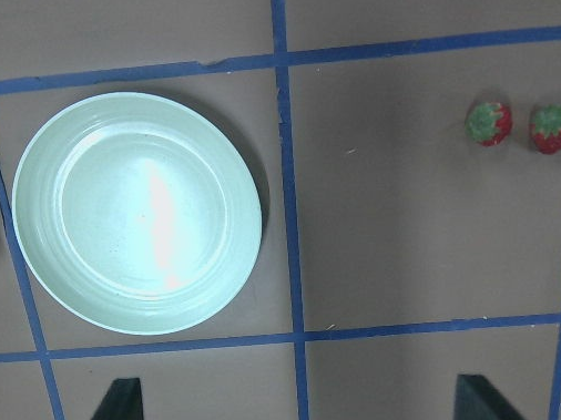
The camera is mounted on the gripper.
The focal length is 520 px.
Once the photo is flipped top to bottom, which side of the frame holds the strawberry located at (553, 123), right or left?
right
If the camera had to face away from the mint-green plate located at (136, 214), which way would it rotate, left or right?
right
